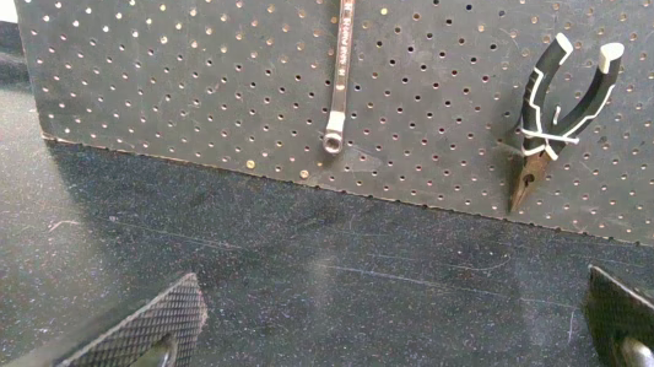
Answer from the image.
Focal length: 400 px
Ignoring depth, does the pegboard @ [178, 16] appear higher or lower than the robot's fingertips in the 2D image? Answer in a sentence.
The pegboard @ [178, 16] is higher in the 2D image.
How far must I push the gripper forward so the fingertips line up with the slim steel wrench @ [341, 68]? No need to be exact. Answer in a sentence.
Along where the gripper points, the separation between its tips and the slim steel wrench @ [341, 68] is 10 in.
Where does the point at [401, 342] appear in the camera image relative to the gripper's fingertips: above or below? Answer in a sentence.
The point at [401, 342] appears below the gripper's fingertips in the camera image.
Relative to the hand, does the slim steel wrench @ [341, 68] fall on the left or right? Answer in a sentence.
In this image, the slim steel wrench @ [341, 68] sits on the gripper's left.
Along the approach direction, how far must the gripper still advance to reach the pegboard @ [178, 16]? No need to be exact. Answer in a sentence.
In the gripper's forward direction, the gap from the tips to the pegboard @ [178, 16] measures 10 in.
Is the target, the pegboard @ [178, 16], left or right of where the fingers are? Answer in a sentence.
The pegboard @ [178, 16] lies to the gripper's left.
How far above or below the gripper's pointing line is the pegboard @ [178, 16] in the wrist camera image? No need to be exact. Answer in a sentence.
In the gripper frame, the pegboard @ [178, 16]'s up/down displacement from the approach line is 1 in up.
